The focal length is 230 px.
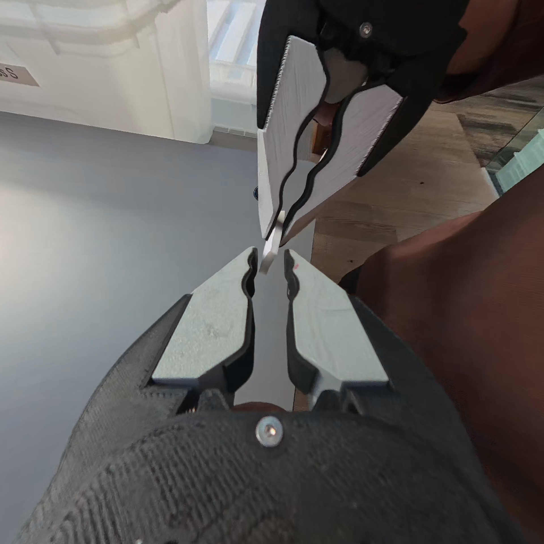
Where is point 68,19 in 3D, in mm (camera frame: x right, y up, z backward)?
(-223, 277, -250)

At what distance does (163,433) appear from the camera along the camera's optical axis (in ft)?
0.16

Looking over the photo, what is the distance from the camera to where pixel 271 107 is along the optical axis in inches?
4.65

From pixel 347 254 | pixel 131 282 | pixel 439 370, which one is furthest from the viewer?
pixel 347 254

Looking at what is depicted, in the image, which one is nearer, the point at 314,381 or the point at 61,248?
the point at 314,381

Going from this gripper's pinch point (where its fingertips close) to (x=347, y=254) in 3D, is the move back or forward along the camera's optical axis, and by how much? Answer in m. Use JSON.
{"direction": "forward", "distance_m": 1.221}

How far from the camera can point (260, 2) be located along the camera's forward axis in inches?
28.70

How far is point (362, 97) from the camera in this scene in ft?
0.38

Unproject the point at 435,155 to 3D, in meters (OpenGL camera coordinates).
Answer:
(1.365, 0.973, -1.901)

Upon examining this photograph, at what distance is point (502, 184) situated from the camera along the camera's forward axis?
5.622 ft

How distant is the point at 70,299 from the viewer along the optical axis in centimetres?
20.5

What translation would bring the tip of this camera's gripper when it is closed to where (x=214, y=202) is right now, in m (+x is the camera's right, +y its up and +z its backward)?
(-0.069, 0.068, -0.119)

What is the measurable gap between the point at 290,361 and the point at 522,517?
0.627ft

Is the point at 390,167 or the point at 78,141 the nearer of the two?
the point at 78,141

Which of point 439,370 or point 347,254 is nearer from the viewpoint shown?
point 439,370

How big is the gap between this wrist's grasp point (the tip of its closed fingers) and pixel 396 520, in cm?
12.9

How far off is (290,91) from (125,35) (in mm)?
322

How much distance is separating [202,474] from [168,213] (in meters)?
0.26

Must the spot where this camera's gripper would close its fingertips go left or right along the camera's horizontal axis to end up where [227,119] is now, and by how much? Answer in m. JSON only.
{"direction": "left", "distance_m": 0.133}

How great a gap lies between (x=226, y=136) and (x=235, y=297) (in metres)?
0.76

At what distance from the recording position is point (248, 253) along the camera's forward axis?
12.3 centimetres

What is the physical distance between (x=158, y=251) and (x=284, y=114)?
0.18 m

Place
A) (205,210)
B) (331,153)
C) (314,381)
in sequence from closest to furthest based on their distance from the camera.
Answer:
(314,381) < (331,153) < (205,210)

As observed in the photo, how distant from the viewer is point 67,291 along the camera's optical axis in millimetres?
209

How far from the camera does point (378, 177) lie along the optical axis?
1.73 m

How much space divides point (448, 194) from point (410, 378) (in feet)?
6.95

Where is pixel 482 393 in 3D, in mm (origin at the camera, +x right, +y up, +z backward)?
(143, -82, -155)
